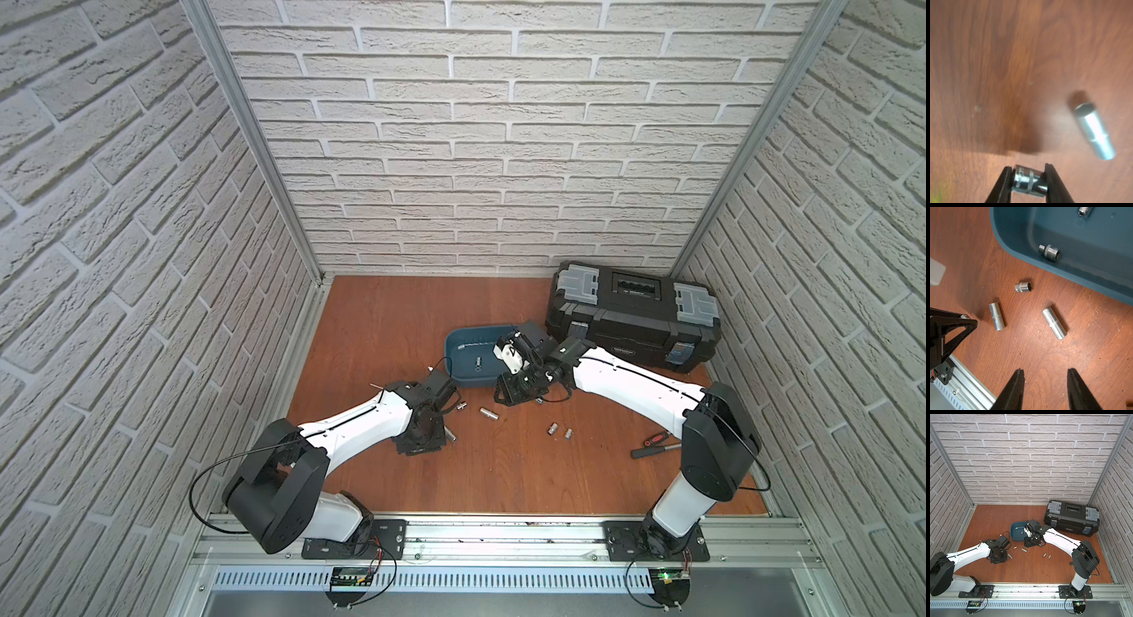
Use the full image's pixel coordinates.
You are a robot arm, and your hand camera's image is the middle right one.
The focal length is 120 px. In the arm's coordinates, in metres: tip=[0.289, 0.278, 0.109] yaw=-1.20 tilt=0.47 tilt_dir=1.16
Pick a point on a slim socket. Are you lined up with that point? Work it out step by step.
Slim socket: pixel (1085, 208)
Going straight down, the gripper lands at: (1070, 334)
Error right in the picture ≈ 0.016 m
Error up in the picture ≈ 0.154 m
Picture right, in the arm's axes = (cos(yaw), sin(yaw)) = (cos(-1.20), sin(-1.20)) = (0.362, -0.932)
Picture up, in the arm's axes = (-sin(yaw), cos(yaw)) = (0.932, 0.362)
Move = error right × picture right + error up × picture up = 0.016 × (0.362, -0.932) + 0.154 × (0.932, 0.362) = (0.149, 0.041) m
New position = tip + move = (0.289, 0.278) + (0.149, 0.041) = (0.438, 0.319) m
Length of the move = √(0.149² + 0.041²) = 0.155 m
Lined up (within 0.02 m)? 0.155 ≥ 0.02, so no
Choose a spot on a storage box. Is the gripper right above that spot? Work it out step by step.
Storage box: pixel (1123, 285)
Going straight down, the gripper lands at: (1070, 334)
Error right in the picture ≈ 0.064 m
Error up in the picture ≈ 0.070 m
Picture right, in the arm's axes = (cos(yaw), sin(yaw)) = (cos(-1.20), sin(-1.20)) = (0.362, -0.932)
Picture up, in the arm's axes = (-sin(yaw), cos(yaw)) = (0.932, 0.362)
Move = error right × picture right + error up × picture up = 0.064 × (0.362, -0.932) + 0.070 × (0.932, 0.362) = (0.088, -0.034) m
New position = tip + move = (0.289, 0.278) + (0.088, -0.034) = (0.377, 0.244) m
Length of the move = √(0.088² + (-0.034)²) = 0.094 m
Lined up (within 0.02 m)? 0.094 ≥ 0.02, so no
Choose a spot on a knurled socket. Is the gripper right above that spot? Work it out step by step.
Knurled socket: pixel (1049, 251)
Going straight down, the gripper lands at: (1070, 334)
Error right in the picture ≈ -0.028 m
Error up in the picture ≈ 0.111 m
Picture right, in the arm's axes = (cos(yaw), sin(yaw)) = (cos(-1.20), sin(-1.20)) = (0.362, -0.932)
Picture up, in the arm's axes = (-sin(yaw), cos(yaw)) = (0.932, 0.362)
Move = error right × picture right + error up × picture up = -0.028 × (0.362, -0.932) + 0.111 × (0.932, 0.362) = (0.093, 0.066) m
New position = tip + move = (0.289, 0.278) + (0.093, 0.066) = (0.382, 0.344) m
Length of the move = √(0.093² + 0.066²) = 0.114 m
Lined up (within 0.02 m)? 0.114 ≥ 0.02, so no
